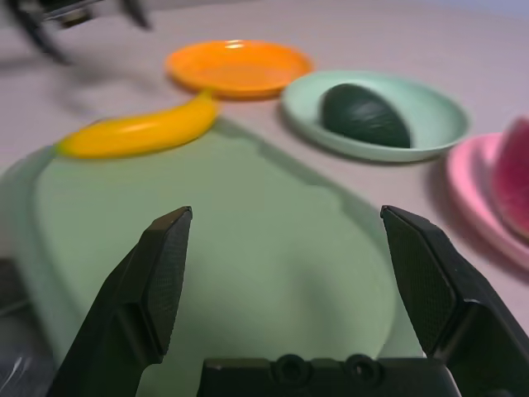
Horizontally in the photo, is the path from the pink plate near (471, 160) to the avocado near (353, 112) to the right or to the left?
Left.

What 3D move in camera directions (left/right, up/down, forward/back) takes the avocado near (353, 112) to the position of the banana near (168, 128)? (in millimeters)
Left 164 mm; down 14 mm; forward 3 mm.

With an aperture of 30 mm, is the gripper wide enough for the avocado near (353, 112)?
No.

